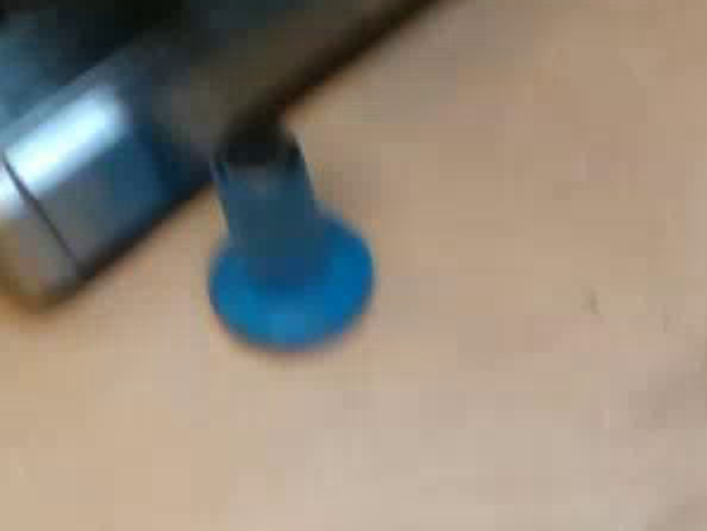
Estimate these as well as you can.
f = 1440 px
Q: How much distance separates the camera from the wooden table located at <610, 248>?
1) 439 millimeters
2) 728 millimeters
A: 1
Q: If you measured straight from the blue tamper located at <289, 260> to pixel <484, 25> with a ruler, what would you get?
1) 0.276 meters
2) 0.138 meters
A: 2
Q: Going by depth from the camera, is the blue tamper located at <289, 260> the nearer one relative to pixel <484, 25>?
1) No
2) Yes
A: 2
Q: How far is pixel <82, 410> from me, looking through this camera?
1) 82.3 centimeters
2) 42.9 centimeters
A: 2
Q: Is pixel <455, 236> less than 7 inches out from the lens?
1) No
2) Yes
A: 1
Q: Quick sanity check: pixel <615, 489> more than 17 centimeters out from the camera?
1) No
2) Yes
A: 2
